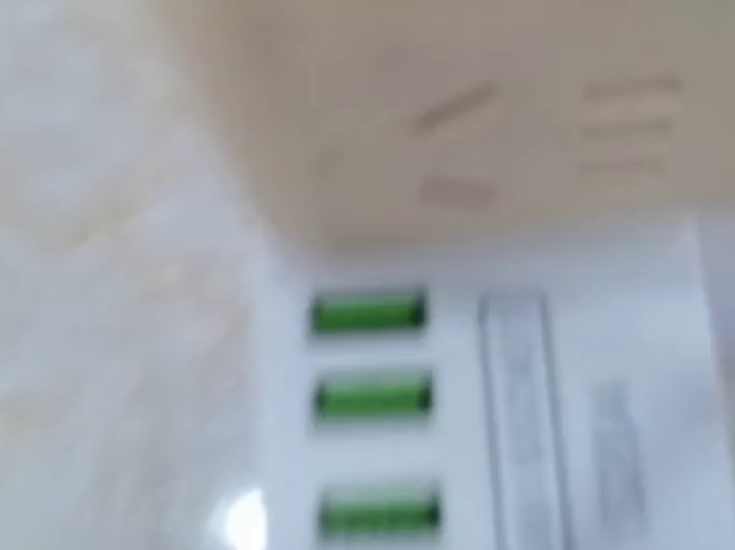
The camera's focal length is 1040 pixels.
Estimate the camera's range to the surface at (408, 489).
Its depth is about 10.3cm.
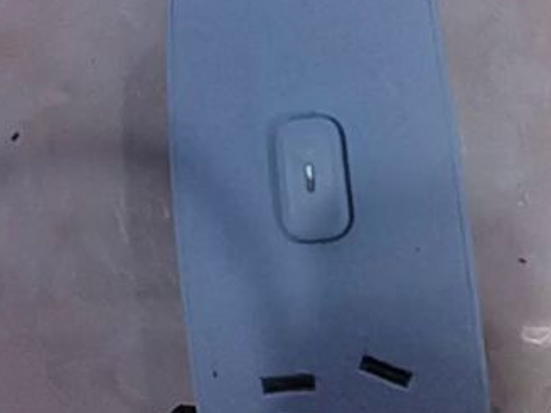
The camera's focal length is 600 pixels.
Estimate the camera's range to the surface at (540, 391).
Its depth is about 10.6cm.
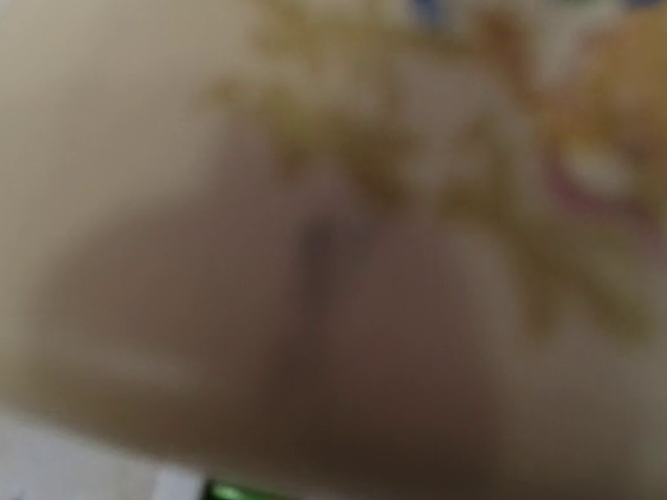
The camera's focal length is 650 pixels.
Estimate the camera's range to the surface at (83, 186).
Its depth is about 13.6cm.
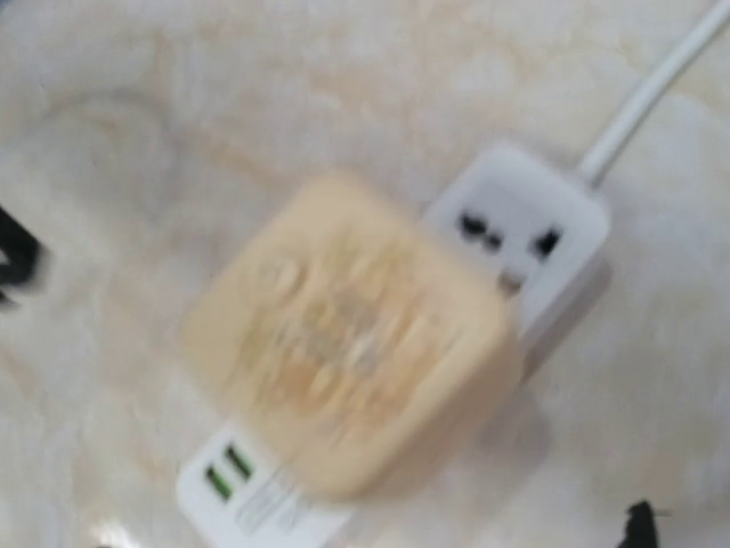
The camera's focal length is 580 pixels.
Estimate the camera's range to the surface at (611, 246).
Its depth is about 19.2cm.
